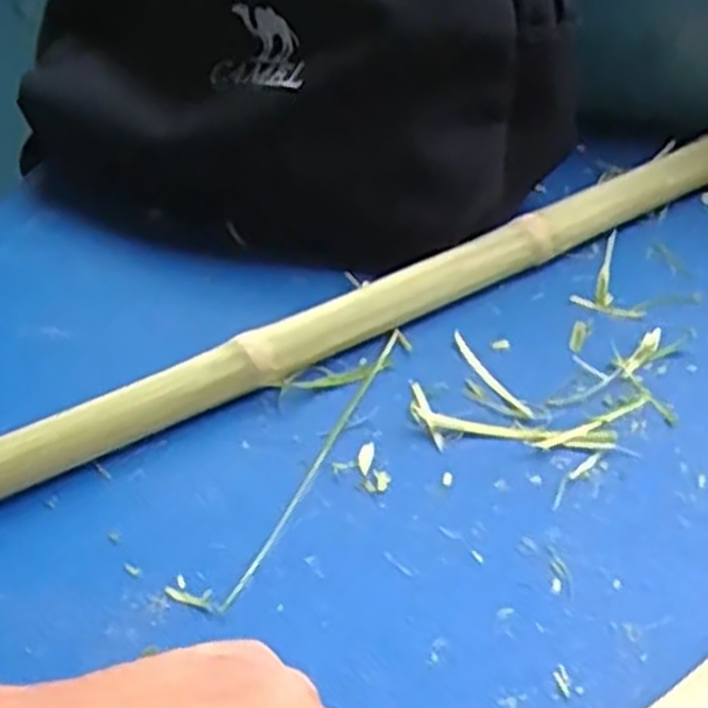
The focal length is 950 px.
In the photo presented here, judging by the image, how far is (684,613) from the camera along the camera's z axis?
1.032 feet

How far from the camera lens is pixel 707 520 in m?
0.34

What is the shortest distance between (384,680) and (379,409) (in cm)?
11.6

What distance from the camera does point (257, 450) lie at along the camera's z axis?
0.37m

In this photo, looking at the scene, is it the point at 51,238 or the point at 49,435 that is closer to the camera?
the point at 49,435

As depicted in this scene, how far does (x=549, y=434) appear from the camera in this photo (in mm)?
373

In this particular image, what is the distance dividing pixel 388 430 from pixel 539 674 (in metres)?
0.11

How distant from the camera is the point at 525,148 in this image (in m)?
0.44

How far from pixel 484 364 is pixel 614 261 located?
9.6cm

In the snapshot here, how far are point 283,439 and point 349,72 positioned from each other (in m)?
0.17

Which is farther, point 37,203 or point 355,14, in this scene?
point 37,203

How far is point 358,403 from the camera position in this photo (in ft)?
1.26

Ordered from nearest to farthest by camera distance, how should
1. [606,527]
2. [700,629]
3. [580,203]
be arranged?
[700,629]
[606,527]
[580,203]

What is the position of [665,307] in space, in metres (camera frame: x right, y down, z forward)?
(0.136, -0.020, 0.429)

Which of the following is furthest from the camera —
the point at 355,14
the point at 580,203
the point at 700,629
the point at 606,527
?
the point at 580,203

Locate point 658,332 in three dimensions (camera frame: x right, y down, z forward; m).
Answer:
(0.129, -0.009, 0.415)

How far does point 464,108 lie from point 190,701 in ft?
0.96

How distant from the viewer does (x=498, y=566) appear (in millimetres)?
330

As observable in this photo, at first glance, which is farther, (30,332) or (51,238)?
(51,238)

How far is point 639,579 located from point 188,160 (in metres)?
0.29

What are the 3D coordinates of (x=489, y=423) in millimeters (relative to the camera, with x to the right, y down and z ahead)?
(53, 28, 377)

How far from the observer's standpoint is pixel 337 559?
332mm

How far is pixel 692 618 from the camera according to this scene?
1.028ft
